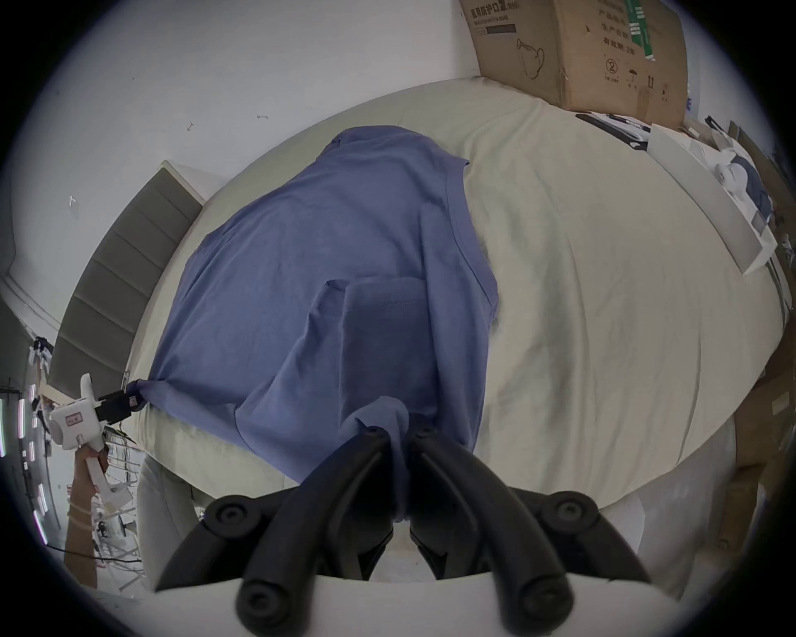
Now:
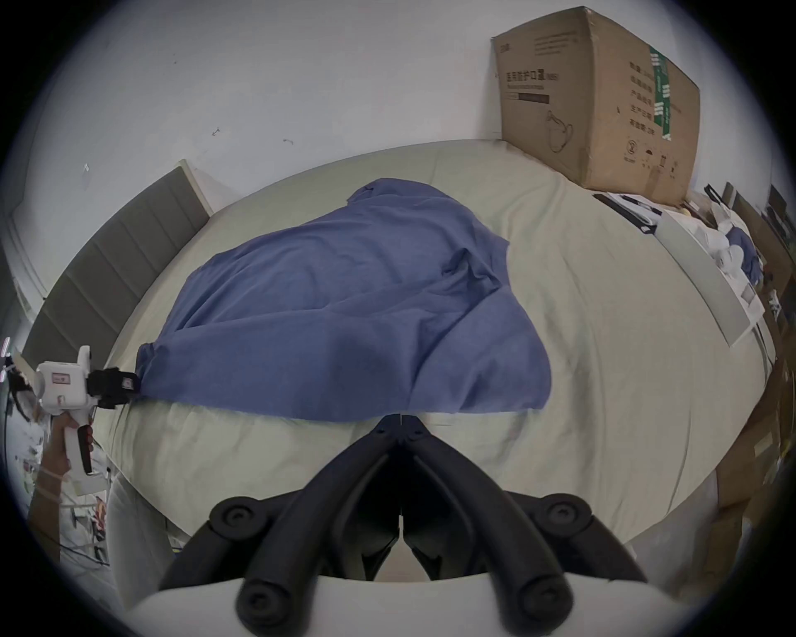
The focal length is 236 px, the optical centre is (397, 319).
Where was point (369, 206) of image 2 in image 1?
[335, 156]
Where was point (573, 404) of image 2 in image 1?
[542, 315]
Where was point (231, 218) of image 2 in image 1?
[221, 201]
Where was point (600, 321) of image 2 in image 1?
[576, 228]
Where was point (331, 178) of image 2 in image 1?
[308, 140]
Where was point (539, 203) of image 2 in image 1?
[511, 125]
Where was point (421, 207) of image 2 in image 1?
[384, 146]
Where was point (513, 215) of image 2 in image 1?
[480, 138]
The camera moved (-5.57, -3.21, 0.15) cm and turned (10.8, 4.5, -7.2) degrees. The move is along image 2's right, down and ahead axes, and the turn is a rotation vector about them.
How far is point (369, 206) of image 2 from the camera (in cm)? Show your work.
In image 1: (335, 156)
Lens distortion: too large to triangulate
Depth by eye ≈ 38.7 cm
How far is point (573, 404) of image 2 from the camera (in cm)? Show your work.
In image 1: (542, 315)
Lens distortion: too large to triangulate
Depth by eye ≈ 15.2 cm
